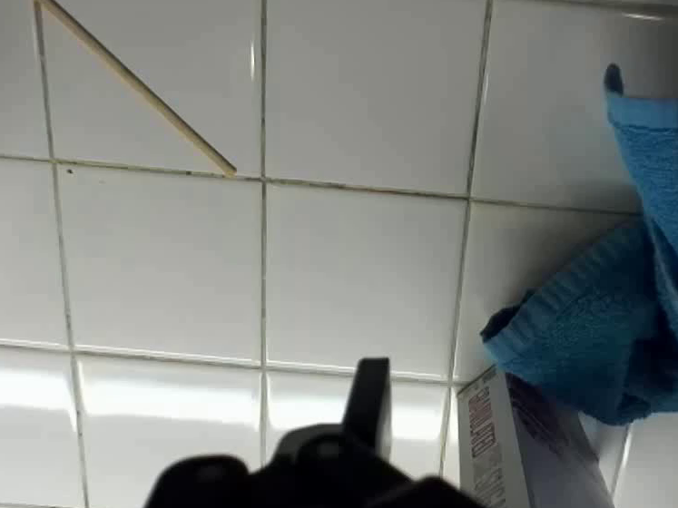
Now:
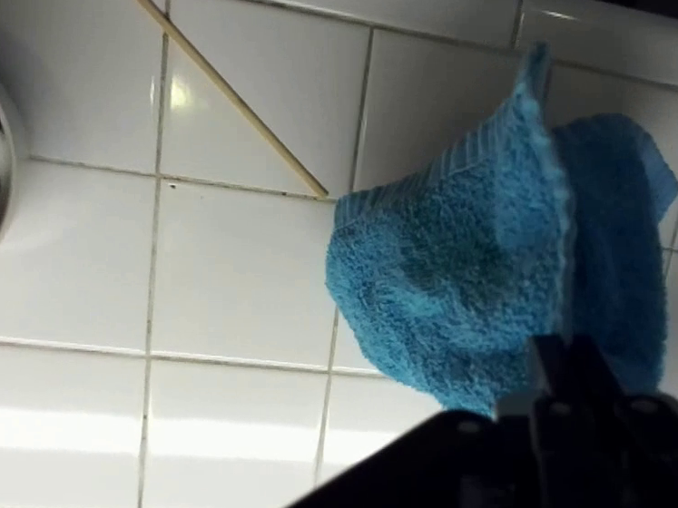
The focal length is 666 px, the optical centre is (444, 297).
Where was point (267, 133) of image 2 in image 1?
[158, 104]
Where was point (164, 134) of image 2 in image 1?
[52, 116]
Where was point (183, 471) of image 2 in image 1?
[125, 468]
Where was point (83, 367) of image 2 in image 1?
[10, 363]
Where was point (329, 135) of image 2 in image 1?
[228, 102]
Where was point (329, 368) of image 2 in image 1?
[263, 364]
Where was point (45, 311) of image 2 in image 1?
out of view
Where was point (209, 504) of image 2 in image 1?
hidden
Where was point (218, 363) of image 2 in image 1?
[143, 358]
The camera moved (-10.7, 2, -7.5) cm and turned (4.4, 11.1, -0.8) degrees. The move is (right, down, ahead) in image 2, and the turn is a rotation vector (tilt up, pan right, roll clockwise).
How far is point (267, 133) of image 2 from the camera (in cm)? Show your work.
In image 1: (158, 104)
Lens distortion: small
With the camera's turn undone = (158, 104) rotated by (-4.4, -11.1, 0.8) degrees = (0, 135)
Shift in x = 0 − 267 = -267 px
Pixels from centre = 0 − 444 = -444 px
Depth = (focal length × move right − pixels from centre × move ahead) ÷ shift = (666 × (-10.7) − (-444) × (-7.5)) ÷ (-267) = (-7126.2 − 3330) ÷ (-267) = -10456.2 ÷ (-267) = 39.2 cm
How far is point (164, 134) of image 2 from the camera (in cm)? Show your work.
In image 1: (52, 116)
Lens distortion: small
With the camera's turn undone = (52, 116) rotated by (-4.4, -11.1, 0.8) degrees = (-133, 140)
Shift in x = -133 − 164 = -297 px
Pixels from centre = -133 − 444 = -577 px
Depth = (focal length × move right − pixels from centre × move ahead) ÷ shift = (666 × (-10.7) − (-577) × (-7.5)) ÷ (-297) = (-7126.2 − 4327.5) ÷ (-297) = -11453.7 ÷ (-297) = 38.6 cm
